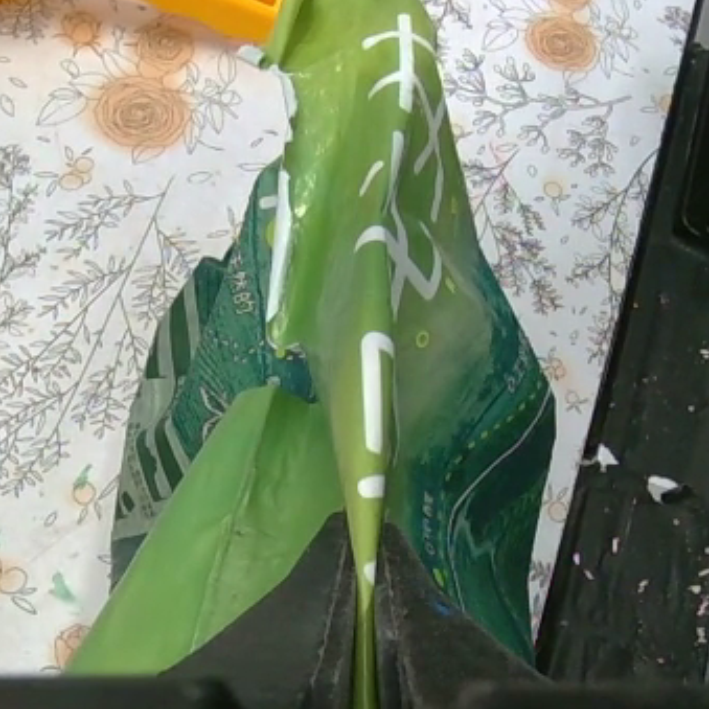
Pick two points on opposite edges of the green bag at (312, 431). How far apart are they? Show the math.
Physical size ≈ 12.1 cm
Edges: (142, 390), (542, 486)
Size in the image = √((542 − 142)² + (486 − 390)²) = 411 px
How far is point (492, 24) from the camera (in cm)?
42.5
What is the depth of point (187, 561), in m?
0.157
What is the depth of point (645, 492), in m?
0.344
